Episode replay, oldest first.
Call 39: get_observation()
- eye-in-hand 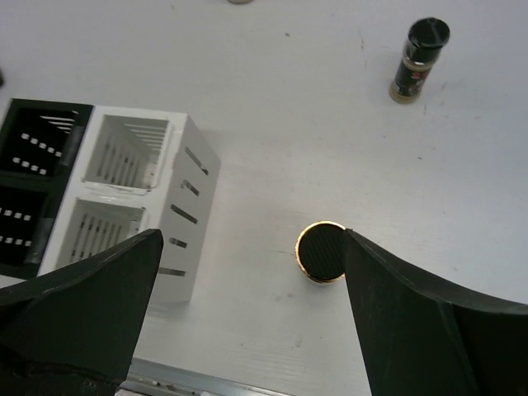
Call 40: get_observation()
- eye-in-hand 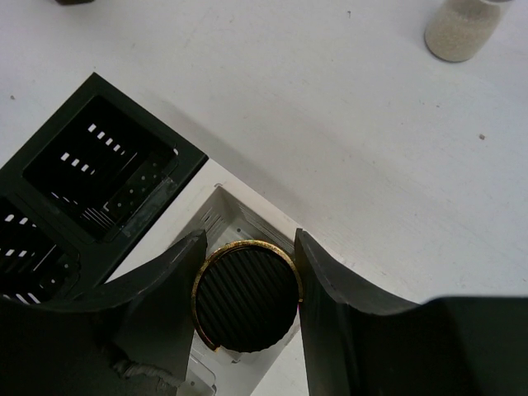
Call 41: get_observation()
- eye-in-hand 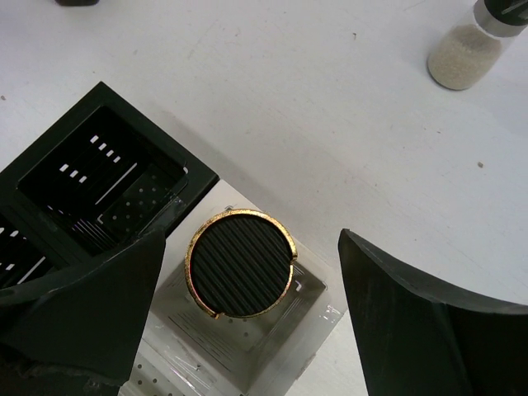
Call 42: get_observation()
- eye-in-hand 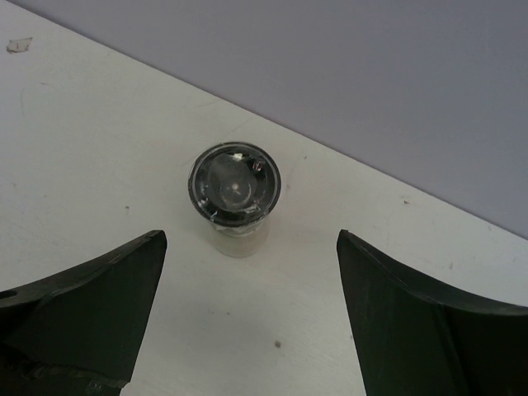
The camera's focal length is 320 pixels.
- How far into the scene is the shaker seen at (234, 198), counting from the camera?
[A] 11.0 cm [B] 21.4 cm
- B
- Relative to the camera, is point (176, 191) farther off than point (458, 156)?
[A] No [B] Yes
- B
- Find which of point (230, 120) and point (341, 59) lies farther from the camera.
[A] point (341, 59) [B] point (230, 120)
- B
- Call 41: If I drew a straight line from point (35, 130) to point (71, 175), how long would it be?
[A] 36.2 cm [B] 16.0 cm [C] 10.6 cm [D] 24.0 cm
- B
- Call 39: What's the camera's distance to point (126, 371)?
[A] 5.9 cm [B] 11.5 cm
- B
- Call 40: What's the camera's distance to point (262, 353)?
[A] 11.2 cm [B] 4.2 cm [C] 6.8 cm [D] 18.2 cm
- D
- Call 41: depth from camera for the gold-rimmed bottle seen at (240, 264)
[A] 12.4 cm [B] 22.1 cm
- A
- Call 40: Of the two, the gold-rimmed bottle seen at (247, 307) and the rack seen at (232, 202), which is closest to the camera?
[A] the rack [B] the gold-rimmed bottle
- B
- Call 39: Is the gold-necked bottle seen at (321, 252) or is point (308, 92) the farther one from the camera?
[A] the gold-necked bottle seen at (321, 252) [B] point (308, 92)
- B
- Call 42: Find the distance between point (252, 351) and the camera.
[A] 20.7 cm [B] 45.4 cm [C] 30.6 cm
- C
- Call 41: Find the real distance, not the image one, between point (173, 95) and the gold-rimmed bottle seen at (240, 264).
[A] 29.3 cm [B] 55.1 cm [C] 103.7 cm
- A
